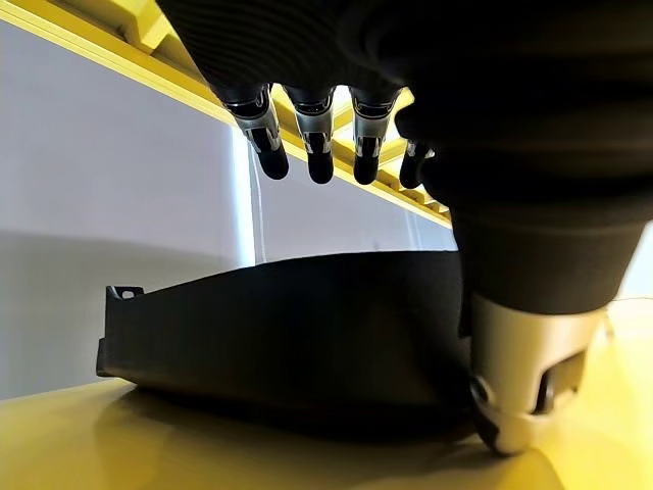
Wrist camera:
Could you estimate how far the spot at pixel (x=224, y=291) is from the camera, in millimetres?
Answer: 122 millimetres
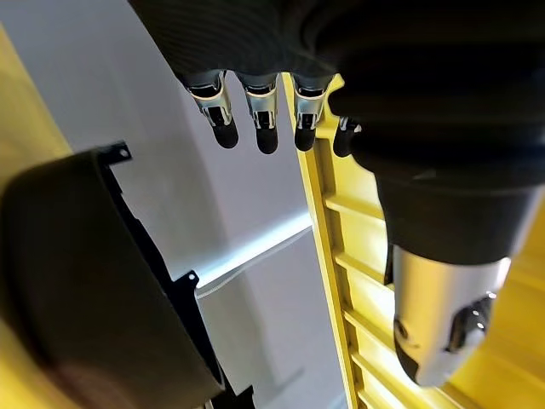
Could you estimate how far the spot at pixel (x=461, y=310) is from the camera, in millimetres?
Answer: 65 millimetres
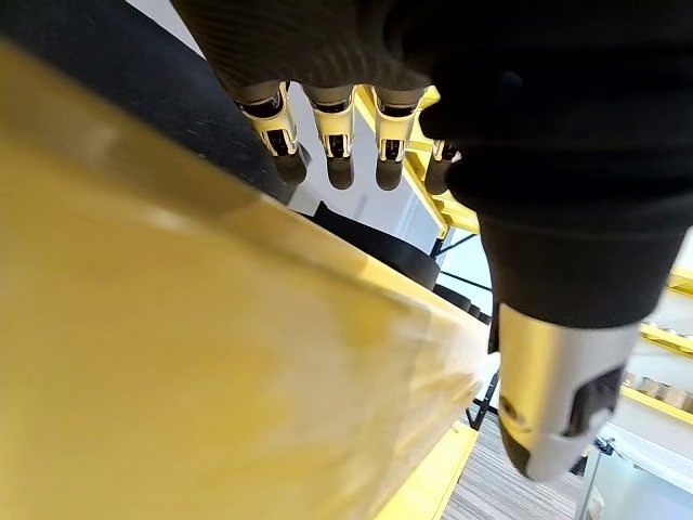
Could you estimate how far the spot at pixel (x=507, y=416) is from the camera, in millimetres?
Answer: 82 millimetres
